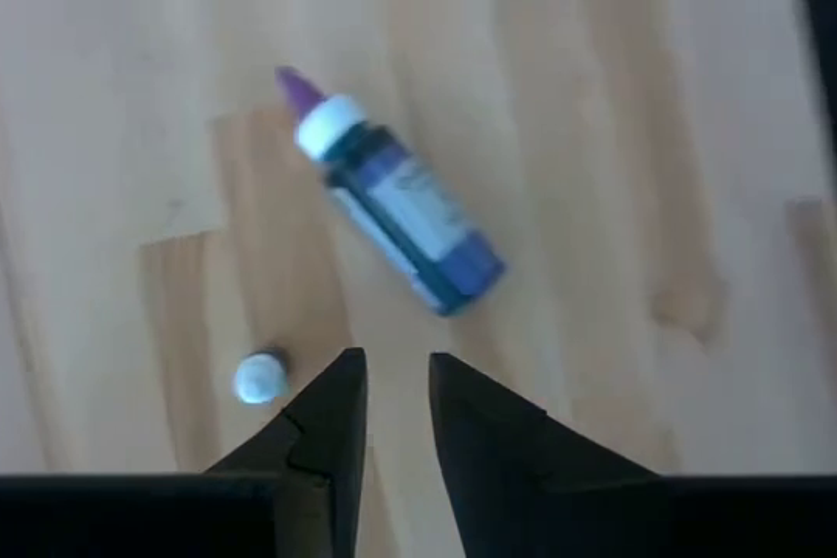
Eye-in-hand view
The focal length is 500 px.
Measured across, the violet bottle comes to 35 millimetres.
End to end, the violet bottle spans about 127 millimetres.
